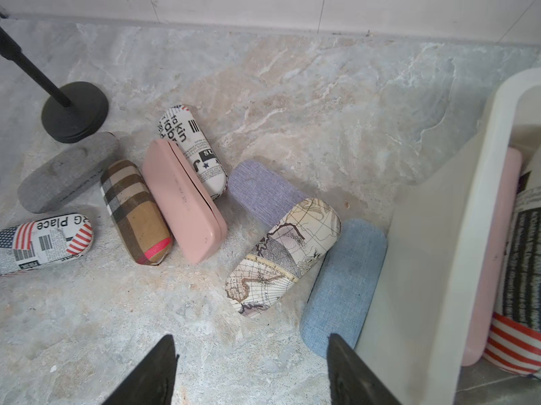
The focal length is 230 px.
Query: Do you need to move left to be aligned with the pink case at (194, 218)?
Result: yes
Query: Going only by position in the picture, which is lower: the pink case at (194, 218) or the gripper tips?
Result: the gripper tips
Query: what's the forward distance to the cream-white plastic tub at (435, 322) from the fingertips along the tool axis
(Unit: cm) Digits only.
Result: 2.6
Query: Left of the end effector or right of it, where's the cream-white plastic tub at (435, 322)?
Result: right
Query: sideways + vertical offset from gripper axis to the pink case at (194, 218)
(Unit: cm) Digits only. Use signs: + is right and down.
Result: [-7.0, 4.3]
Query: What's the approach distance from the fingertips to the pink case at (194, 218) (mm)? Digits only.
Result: 189
